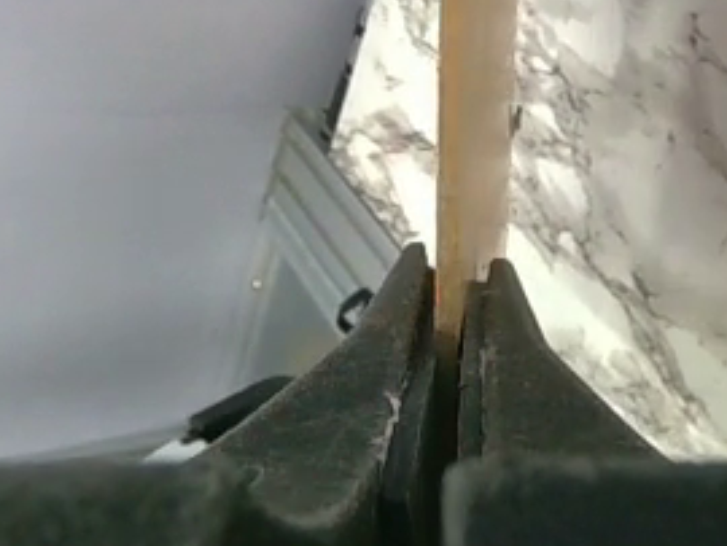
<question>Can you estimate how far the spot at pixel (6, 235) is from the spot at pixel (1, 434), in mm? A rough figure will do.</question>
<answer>169 millimetres</answer>
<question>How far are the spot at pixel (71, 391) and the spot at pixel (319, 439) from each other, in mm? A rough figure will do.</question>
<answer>767 millimetres</answer>
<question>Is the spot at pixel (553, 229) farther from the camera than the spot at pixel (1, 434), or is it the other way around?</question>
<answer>the spot at pixel (1, 434)</answer>
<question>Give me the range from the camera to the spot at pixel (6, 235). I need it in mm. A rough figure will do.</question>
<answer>722 millimetres</answer>
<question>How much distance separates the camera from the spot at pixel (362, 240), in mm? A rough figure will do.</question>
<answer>683 millimetres</answer>
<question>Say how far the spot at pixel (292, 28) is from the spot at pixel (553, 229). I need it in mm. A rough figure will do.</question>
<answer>277 millimetres</answer>
